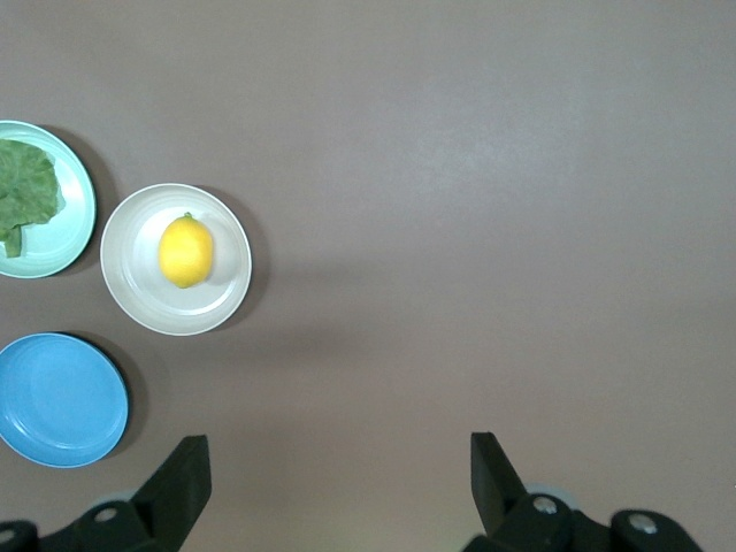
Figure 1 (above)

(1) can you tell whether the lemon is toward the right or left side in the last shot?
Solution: left
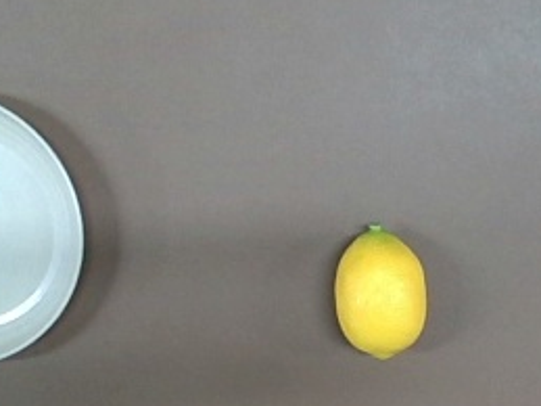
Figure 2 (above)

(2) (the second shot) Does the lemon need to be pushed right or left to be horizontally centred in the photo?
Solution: left
